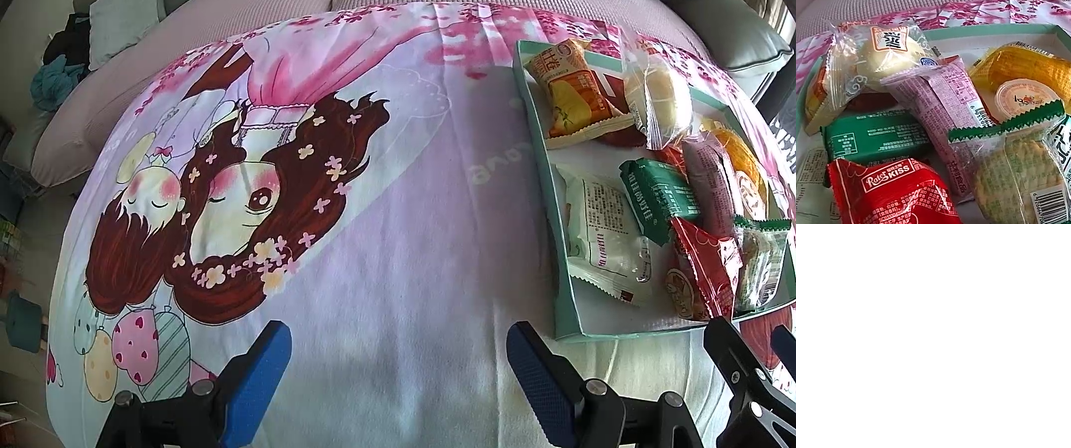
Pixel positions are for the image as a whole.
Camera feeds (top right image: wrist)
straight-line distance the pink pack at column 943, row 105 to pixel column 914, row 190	58 millimeters
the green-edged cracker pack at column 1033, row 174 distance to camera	117 millimeters
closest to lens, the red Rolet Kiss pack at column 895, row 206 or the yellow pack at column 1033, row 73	the red Rolet Kiss pack
